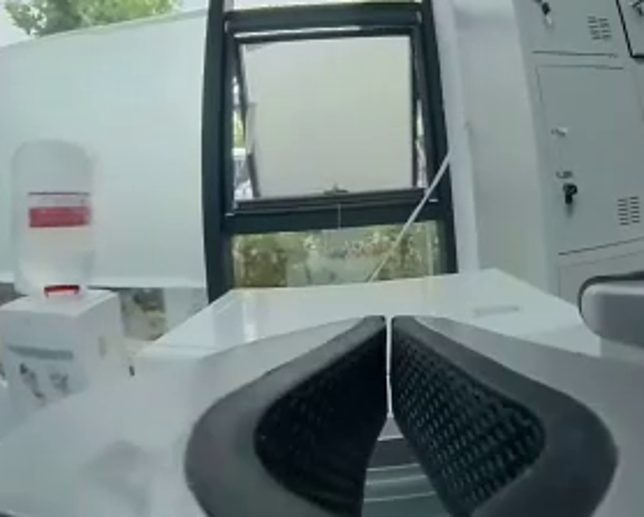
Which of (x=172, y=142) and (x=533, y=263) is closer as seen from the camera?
(x=533, y=263)

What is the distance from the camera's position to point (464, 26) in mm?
864

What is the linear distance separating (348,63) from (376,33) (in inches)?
7.45

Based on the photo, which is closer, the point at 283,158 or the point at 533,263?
the point at 533,263

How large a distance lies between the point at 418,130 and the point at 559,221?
3.028ft

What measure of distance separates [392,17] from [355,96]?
38.3 centimetres

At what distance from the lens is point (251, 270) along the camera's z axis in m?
1.518

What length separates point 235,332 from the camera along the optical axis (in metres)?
0.369

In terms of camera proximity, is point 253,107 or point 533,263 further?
point 253,107

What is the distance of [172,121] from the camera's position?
1.404 meters

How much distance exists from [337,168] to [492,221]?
0.748m

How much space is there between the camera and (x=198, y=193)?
1.453m

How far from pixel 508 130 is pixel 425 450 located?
0.825 m

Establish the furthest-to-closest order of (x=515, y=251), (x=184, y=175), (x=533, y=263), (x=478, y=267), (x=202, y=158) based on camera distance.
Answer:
1. (x=184, y=175)
2. (x=202, y=158)
3. (x=478, y=267)
4. (x=515, y=251)
5. (x=533, y=263)

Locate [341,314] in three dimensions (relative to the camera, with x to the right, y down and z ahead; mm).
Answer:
(21, 62, 399)

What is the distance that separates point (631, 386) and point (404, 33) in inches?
63.09

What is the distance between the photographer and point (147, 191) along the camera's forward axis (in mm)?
1470

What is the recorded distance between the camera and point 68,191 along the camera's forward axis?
36.48 inches

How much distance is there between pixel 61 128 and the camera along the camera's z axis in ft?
4.775

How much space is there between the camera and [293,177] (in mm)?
1494

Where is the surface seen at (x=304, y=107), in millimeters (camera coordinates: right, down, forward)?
(-89, -638, 1417)

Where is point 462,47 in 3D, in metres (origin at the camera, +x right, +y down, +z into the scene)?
(0.445, -0.662, 0.918)

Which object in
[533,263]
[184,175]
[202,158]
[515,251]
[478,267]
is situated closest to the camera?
[533,263]
